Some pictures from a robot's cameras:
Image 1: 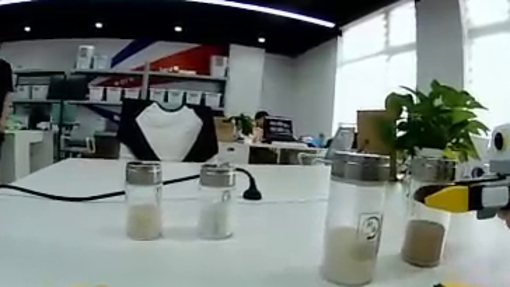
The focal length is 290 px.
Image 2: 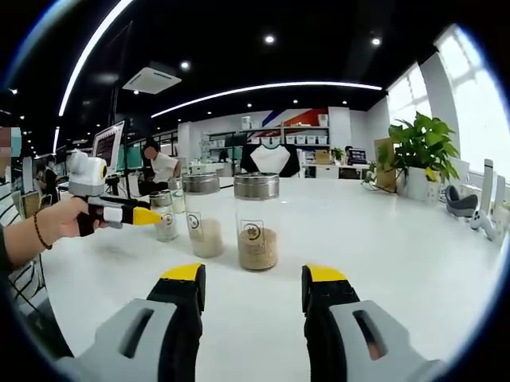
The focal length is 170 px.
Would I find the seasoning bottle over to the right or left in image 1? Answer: Right.
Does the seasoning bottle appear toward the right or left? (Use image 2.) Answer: Left.
